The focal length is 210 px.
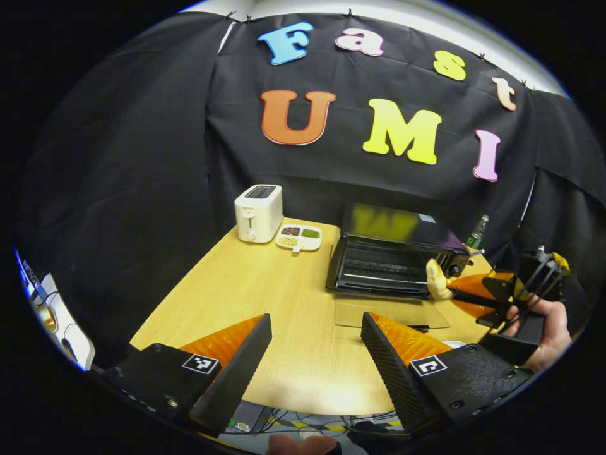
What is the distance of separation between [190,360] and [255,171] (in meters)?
0.851

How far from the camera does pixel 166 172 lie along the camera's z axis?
2.016 feet

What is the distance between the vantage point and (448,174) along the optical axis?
2.275 ft

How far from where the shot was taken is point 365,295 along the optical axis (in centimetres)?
45.1

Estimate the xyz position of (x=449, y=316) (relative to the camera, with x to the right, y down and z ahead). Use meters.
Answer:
(0.369, 0.258, 0.366)

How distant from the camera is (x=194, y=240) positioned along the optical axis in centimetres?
83.4

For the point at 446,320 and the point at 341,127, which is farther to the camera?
the point at 341,127

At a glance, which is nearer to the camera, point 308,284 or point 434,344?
point 434,344

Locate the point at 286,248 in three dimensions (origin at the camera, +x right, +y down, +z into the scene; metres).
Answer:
(-0.051, 0.075, 0.634)

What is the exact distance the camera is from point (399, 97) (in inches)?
24.03

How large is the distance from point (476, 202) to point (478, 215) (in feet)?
0.251

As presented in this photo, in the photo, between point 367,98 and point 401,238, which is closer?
point 401,238

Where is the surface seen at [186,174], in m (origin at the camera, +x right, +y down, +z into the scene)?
(-0.477, -0.245, 0.696)

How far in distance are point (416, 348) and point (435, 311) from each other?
445mm

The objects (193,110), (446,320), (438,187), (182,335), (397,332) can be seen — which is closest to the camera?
(397,332)

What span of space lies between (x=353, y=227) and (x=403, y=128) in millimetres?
618

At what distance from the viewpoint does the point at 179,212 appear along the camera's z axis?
0.728 m

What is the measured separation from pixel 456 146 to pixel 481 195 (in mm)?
296

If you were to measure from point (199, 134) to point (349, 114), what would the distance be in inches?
24.38

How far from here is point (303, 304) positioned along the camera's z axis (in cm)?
43.6

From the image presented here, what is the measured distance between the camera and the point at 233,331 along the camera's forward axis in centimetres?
11.0

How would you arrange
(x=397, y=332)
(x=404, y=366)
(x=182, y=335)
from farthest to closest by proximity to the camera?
(x=182, y=335) > (x=397, y=332) > (x=404, y=366)

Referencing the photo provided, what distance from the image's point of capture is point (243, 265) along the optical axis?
54.6cm
